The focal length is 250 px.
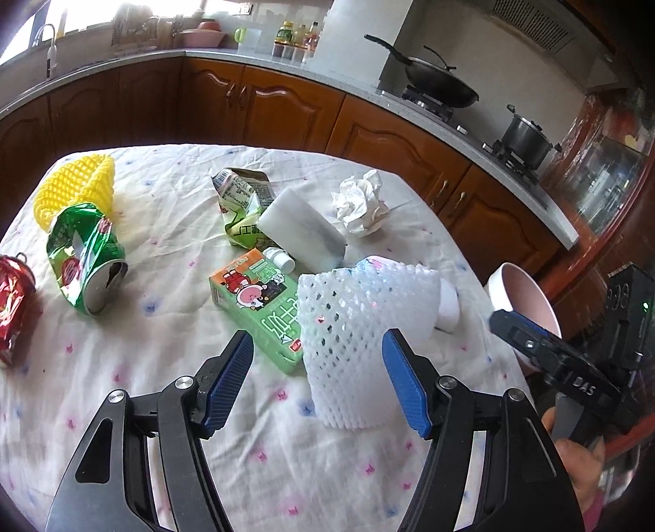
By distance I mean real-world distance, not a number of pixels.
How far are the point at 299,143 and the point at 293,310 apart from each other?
85.4 centimetres

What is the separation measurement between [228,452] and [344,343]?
0.342ft

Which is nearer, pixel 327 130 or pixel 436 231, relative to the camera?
pixel 436 231

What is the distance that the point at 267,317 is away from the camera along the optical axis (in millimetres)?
163

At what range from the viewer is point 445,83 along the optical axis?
636 mm

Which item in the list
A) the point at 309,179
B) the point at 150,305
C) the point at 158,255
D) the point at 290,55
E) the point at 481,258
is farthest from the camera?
the point at 290,55

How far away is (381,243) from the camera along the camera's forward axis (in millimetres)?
300

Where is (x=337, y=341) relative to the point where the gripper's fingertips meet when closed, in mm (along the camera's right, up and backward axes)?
(12, -3, 0)

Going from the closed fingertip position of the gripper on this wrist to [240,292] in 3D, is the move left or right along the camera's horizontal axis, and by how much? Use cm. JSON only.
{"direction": "left", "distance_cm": 5.1}

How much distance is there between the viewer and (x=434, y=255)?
322 millimetres

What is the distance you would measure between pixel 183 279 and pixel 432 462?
0.207 meters

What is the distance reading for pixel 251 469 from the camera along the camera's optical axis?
119mm

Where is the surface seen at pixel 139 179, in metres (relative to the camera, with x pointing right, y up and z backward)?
(-0.225, 0.115, -0.251)

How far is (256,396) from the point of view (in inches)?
6.03

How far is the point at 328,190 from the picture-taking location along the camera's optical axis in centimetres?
34.1

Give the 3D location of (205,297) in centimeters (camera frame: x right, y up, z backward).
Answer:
(-8.8, -2.2, -18.9)

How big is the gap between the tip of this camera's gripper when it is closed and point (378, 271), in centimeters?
5.0

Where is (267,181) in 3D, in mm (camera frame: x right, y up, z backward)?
(-56, 103, -283)

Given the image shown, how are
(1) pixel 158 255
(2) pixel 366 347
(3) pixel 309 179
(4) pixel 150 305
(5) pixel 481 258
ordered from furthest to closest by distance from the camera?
1. (5) pixel 481 258
2. (3) pixel 309 179
3. (1) pixel 158 255
4. (4) pixel 150 305
5. (2) pixel 366 347

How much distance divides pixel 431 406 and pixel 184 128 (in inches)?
56.83

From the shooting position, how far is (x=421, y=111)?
677mm

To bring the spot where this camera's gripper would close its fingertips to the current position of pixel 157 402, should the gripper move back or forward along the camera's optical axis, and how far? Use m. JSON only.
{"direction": "back", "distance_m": 0.065}

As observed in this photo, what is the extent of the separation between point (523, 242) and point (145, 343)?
98.2 cm

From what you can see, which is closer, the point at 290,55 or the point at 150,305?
the point at 150,305

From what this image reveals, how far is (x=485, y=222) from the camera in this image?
69.4 cm

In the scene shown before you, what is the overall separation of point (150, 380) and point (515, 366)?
388 millimetres

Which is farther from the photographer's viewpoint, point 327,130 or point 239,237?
point 327,130
